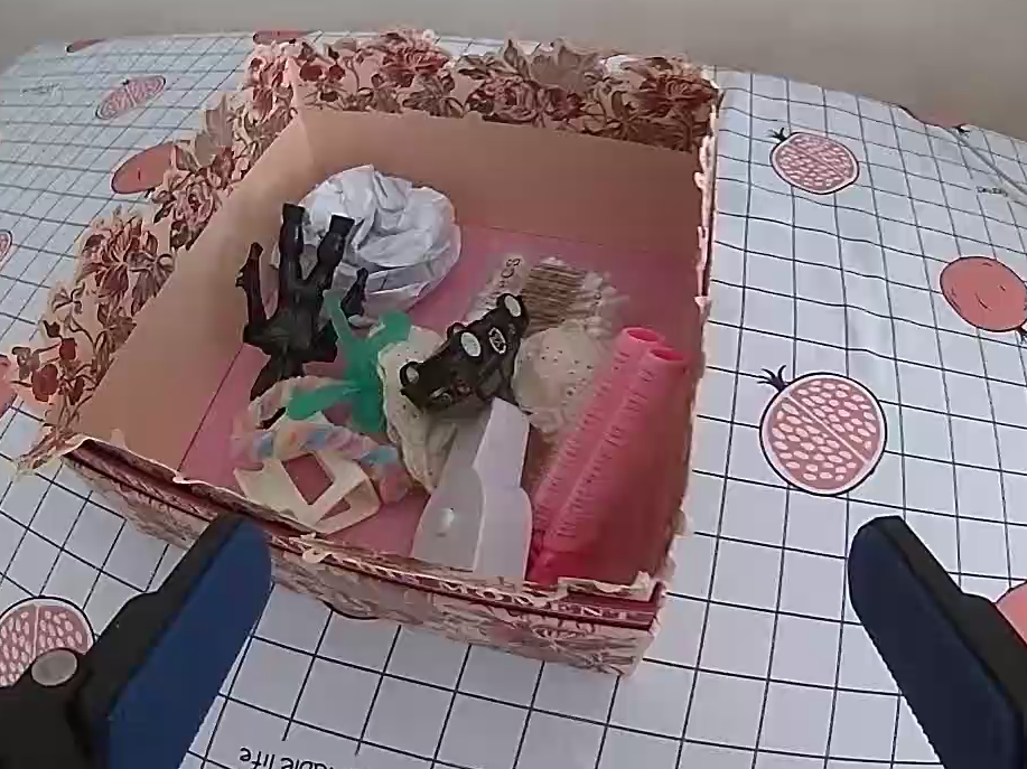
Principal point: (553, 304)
(1) Please state where the crumpled white paper ball is relative to the camera as three numbers (x, y, z) in cm, using axes x right, y down, z forward.
Solution: (-8.1, -4.8, 33.1)
(2) What translation vector, in cm, points from the camera to the black toy car? Axes: x right, y down, z forward.
Solution: (-3.1, 1.3, 24.8)
(3) Tell me the coordinates of the white clip in the camera's frame of reference, where the axes are x right, y down, z forward, in cm.
Solution: (-2.3, 5.8, 22.6)
